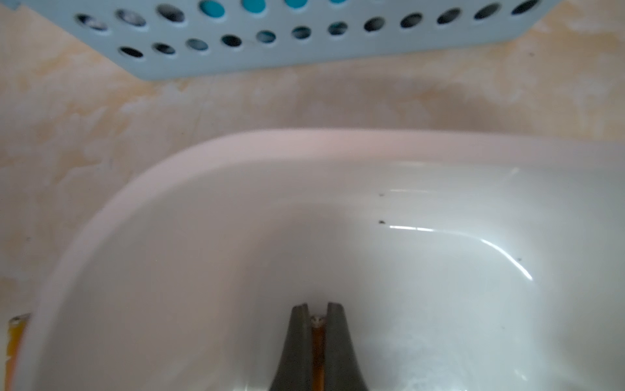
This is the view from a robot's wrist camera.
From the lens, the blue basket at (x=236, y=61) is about 10 centimetres away.
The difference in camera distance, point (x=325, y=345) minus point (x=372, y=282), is -2 centimetres.
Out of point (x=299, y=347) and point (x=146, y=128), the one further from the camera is point (x=146, y=128).
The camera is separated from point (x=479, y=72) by 10 centimetres.
